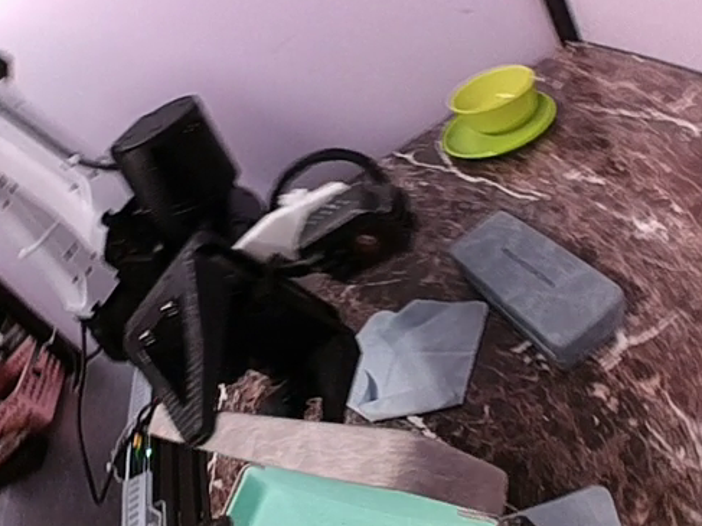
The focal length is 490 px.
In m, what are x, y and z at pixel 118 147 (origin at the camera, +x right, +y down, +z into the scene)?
(-0.144, -0.073, 0.279)

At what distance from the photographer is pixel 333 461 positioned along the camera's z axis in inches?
5.19

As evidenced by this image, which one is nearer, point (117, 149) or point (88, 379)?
point (117, 149)

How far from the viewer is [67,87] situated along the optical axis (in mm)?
579

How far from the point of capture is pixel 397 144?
750mm

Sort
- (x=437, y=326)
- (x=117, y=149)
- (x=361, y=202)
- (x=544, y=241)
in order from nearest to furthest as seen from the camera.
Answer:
(x=361, y=202) → (x=117, y=149) → (x=544, y=241) → (x=437, y=326)

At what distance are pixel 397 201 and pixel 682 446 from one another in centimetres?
22.5

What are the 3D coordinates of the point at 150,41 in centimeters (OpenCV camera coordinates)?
(-27.0, -30.2, 58.7)

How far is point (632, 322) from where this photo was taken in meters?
0.32

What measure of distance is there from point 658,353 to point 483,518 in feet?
0.70

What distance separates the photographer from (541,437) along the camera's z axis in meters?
0.30

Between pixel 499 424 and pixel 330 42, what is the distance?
1.837 ft

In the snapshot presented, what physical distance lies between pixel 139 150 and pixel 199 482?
0.32 metres

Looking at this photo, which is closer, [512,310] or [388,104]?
[512,310]

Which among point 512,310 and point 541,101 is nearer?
point 512,310

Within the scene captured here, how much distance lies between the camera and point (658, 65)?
20.55 inches

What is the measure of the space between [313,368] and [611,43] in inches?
27.13

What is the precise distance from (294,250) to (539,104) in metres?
0.45

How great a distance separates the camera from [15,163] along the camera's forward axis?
32.4 cm

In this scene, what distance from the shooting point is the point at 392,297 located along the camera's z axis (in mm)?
480

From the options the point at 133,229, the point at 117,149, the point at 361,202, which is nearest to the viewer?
the point at 361,202

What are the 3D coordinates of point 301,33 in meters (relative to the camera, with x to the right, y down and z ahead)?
(-0.069, -0.322, 0.643)

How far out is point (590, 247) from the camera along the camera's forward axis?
0.39 metres
